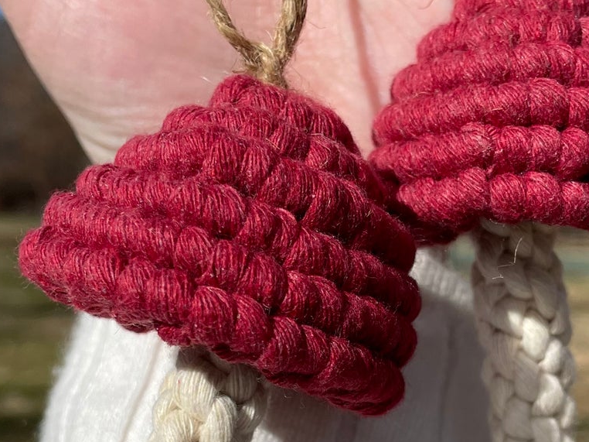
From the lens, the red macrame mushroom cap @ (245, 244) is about 19.8 centimetres away.
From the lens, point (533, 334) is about 23.4 centimetres away.
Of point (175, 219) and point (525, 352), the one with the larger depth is point (525, 352).
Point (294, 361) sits 19.8 centimetres from the camera.
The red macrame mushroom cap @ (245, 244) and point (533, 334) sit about 6.2 centimetres from each other.
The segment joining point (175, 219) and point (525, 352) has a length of 7.1 centimetres.
